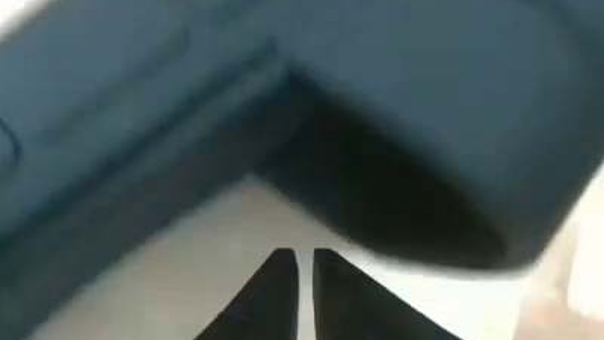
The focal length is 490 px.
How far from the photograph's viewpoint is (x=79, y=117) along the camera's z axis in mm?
69

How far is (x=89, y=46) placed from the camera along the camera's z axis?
0.070 meters

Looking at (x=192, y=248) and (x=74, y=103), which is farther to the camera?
(x=192, y=248)

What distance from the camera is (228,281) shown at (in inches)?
6.04

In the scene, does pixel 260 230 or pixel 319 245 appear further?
pixel 260 230

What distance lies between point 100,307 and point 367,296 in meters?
0.104

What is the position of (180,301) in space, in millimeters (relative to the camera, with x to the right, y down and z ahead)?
(-38, 41, 150)

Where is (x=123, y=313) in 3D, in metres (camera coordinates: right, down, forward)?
(-0.055, 0.044, 0.146)

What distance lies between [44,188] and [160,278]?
8.9 centimetres

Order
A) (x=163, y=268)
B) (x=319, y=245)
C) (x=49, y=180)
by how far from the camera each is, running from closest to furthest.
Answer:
(x=49, y=180) < (x=319, y=245) < (x=163, y=268)

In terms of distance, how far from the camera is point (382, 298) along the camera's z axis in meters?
0.074

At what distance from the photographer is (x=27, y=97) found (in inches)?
2.69

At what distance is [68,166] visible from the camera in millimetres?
68

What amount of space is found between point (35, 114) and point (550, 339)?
170 mm

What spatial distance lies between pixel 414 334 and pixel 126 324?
110 millimetres

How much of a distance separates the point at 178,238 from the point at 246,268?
0.93 inches

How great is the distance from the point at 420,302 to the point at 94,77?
0.129m

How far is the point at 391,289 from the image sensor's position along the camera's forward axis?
16.3 cm

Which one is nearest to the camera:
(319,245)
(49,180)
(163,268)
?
(49,180)

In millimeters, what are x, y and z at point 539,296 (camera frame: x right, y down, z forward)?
(80, 43, 171)

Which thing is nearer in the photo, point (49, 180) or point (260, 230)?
point (49, 180)

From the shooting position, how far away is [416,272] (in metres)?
0.165

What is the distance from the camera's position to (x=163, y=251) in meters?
0.152
